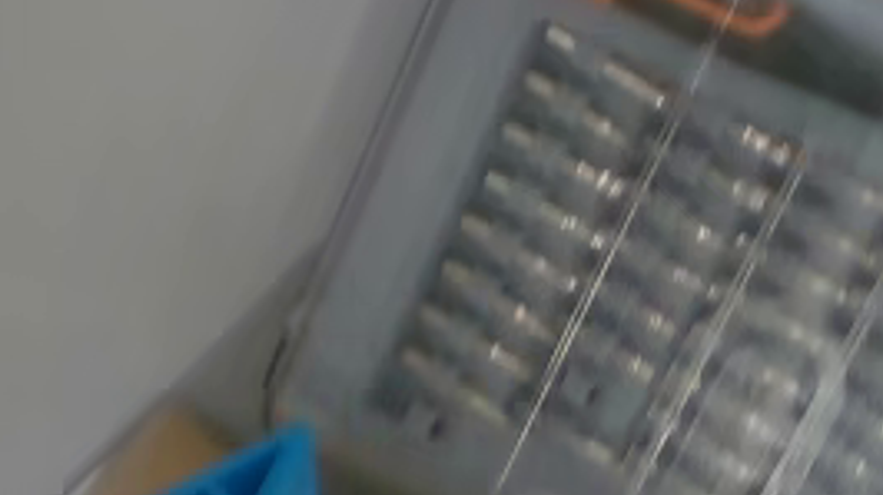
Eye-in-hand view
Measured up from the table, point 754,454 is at 1.9 cm.
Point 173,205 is 0.0 cm above the table.
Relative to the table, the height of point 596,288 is 1.7 cm.
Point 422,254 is 1.5 cm above the table.
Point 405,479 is 1.7 cm above the table.
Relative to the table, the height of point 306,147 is 0.0 cm.
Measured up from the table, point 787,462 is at 1.9 cm.
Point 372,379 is 1.6 cm above the table.
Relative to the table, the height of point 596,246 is 1.7 cm.
